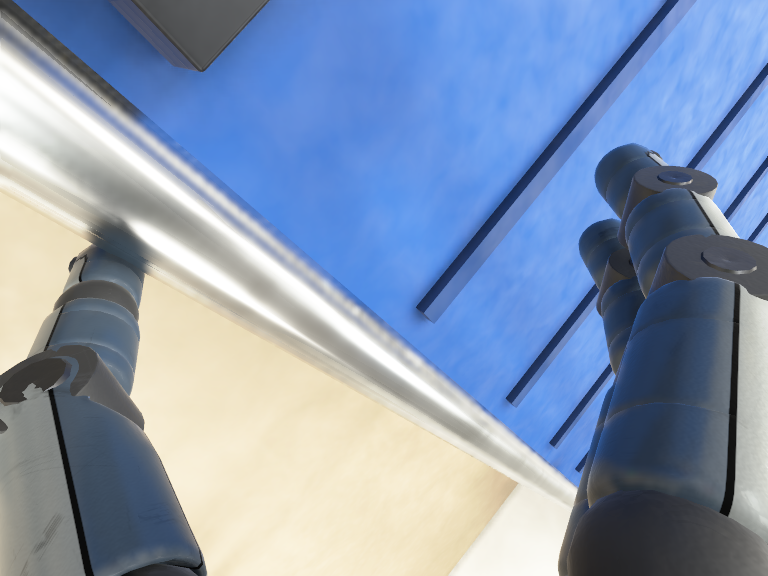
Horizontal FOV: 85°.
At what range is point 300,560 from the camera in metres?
2.045

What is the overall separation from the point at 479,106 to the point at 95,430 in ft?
1.125

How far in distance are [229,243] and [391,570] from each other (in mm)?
3232

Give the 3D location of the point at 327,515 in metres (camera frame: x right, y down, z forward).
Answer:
(-0.274, 1.103, 2.018)

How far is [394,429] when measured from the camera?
204.8 cm

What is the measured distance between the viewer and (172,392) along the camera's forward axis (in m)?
1.241

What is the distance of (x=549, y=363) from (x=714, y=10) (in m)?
0.481

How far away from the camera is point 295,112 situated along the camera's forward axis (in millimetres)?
252

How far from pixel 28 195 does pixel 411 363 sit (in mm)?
159

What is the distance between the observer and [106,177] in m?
0.099

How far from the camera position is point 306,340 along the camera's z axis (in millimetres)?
159

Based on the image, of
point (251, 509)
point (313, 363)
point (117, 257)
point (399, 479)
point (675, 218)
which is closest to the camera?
point (675, 218)

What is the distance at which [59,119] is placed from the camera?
0.090 metres

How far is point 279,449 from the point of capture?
162.0 cm

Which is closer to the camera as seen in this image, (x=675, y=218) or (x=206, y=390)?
(x=675, y=218)

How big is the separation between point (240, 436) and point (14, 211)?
95.5 cm

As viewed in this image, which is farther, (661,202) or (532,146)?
(532,146)

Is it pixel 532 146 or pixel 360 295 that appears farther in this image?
pixel 532 146

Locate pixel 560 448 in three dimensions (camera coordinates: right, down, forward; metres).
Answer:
(0.373, 0.339, 0.880)

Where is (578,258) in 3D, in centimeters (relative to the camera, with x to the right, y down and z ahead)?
(26.0, -3.9, 55.7)

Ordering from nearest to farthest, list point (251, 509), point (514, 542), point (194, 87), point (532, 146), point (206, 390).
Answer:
1. point (194, 87)
2. point (532, 146)
3. point (206, 390)
4. point (251, 509)
5. point (514, 542)

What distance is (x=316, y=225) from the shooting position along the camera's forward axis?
0.294 meters

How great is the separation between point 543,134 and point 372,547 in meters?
2.651
